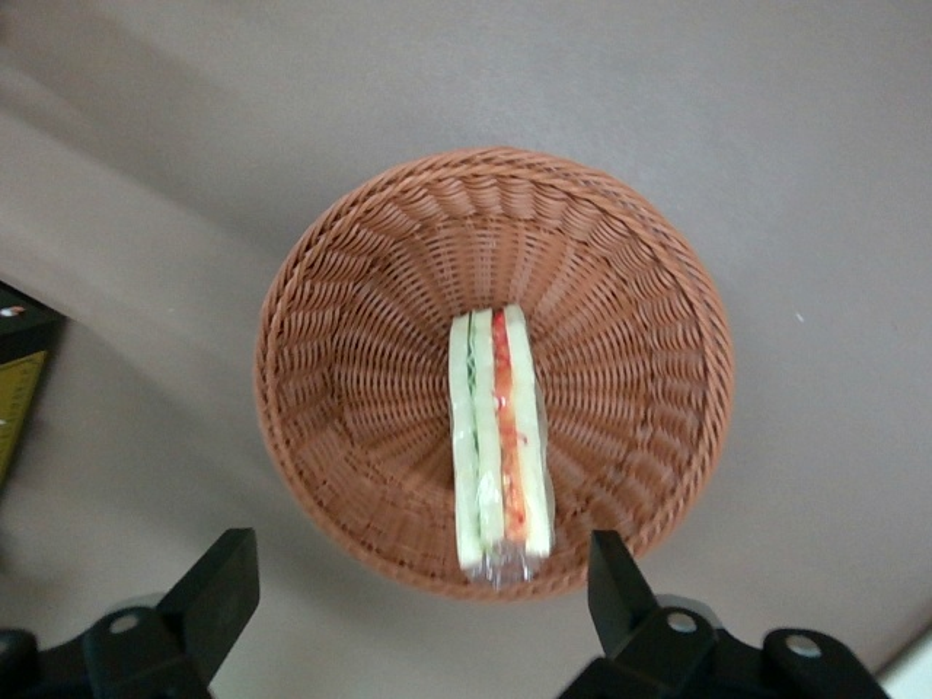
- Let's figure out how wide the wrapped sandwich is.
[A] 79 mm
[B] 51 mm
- B
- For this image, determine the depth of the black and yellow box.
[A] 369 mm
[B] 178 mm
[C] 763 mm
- A
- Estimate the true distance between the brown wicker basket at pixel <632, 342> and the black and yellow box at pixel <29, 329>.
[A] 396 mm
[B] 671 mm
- A
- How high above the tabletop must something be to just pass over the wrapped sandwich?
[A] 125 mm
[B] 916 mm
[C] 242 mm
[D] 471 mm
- A
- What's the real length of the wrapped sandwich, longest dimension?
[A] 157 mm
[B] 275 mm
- A
